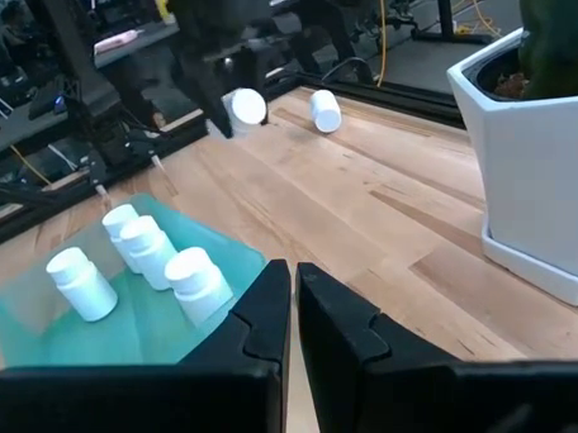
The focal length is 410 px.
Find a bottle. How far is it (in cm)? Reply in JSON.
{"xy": [193, 274], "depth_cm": 29.9}
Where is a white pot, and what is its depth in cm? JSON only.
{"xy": [564, 148], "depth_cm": 20.0}
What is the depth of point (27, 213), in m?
0.708
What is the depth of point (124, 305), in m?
0.418
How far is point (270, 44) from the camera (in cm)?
40.1
